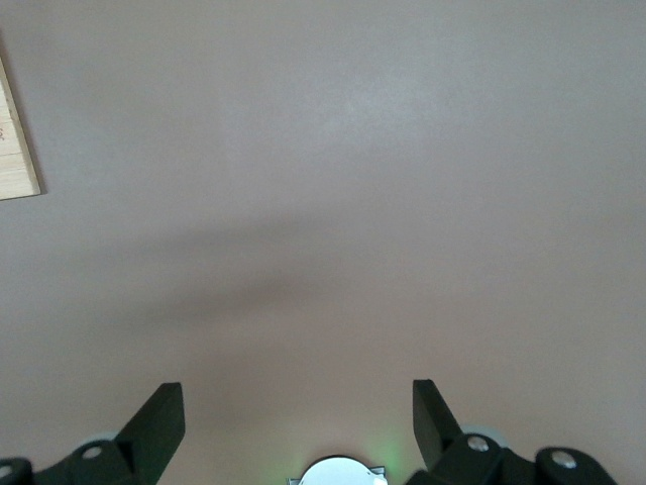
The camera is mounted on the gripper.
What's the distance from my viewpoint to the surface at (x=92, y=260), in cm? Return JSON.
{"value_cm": 63.2}
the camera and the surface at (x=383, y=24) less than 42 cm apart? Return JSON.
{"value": false}
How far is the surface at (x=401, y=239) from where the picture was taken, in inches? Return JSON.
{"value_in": 25.3}
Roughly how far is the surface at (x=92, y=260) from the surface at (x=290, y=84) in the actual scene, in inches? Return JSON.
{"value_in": 16.7}
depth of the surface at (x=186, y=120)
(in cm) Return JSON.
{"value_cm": 59.1}
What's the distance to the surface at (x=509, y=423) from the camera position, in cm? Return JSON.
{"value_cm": 72.6}
